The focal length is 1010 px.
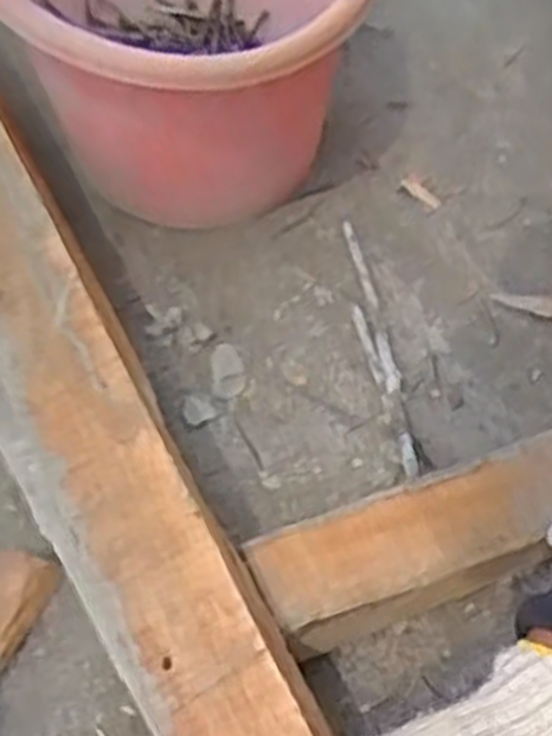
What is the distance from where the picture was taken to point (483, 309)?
635 mm

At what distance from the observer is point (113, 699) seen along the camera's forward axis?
498 millimetres

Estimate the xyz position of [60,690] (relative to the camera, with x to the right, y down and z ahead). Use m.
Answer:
(-0.107, 0.162, 0.504)

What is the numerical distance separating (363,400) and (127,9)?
0.300m

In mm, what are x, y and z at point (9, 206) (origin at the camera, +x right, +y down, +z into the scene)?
(-134, -79, 561)

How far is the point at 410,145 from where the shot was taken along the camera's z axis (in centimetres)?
72.2

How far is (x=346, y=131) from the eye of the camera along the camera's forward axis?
0.719 metres

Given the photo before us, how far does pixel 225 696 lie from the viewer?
405mm

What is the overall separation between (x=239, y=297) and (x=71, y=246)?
4.94 inches

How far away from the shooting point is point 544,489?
1.654ft

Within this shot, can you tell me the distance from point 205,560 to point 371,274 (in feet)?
0.886

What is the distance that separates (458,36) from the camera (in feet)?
2.566

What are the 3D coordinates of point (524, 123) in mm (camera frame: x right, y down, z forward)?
(179, -172, 736)

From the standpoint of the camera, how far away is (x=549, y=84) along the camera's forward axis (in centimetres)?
75.9

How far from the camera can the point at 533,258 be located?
65.9cm
